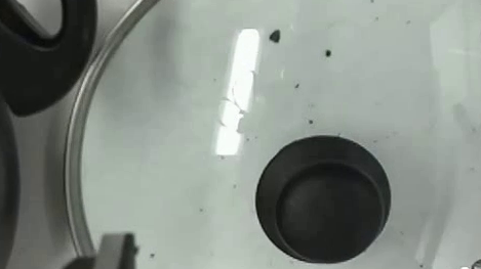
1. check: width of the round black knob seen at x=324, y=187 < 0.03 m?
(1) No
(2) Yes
(1)
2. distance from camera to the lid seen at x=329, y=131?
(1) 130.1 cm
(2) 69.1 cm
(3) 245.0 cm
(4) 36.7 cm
(4)
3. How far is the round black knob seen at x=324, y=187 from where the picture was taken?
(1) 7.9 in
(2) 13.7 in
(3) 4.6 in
(2)
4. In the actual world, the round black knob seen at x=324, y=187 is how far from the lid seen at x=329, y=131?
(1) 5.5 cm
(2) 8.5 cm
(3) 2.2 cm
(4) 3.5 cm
(4)
